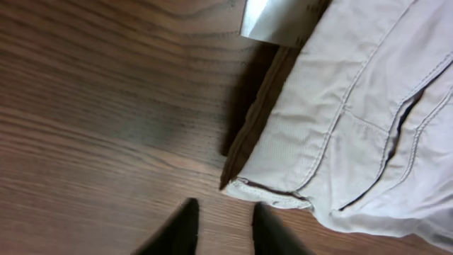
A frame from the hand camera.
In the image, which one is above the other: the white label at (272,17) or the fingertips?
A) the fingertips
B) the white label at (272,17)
B)
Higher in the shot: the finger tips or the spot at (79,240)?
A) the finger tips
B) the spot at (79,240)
A)
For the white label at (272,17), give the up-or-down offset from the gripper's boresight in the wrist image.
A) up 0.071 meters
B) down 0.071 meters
A)
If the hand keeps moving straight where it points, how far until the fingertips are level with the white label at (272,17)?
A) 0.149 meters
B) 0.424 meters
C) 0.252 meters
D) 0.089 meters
D)
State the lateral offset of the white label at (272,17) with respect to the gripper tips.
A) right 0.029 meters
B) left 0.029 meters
A)
